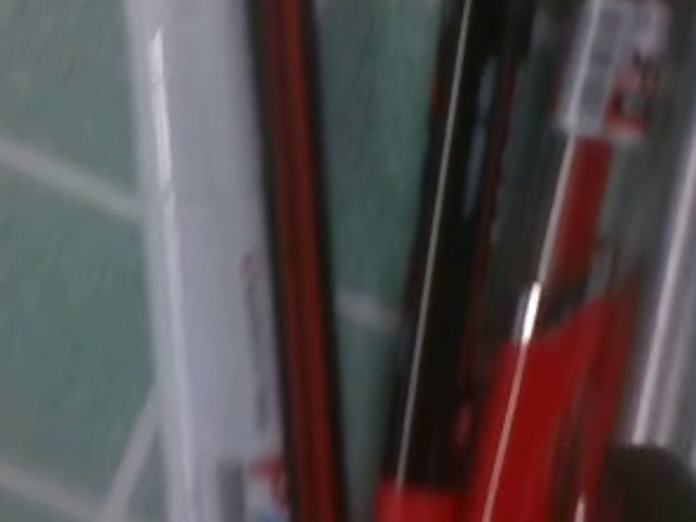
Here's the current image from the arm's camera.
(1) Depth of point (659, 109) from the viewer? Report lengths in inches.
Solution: 6.9
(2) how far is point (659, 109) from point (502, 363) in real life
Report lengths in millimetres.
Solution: 37
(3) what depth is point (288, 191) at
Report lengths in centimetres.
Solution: 17.6
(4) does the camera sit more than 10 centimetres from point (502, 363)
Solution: yes
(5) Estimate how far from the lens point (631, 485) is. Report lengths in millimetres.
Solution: 102
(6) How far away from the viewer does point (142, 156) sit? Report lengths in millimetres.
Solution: 176
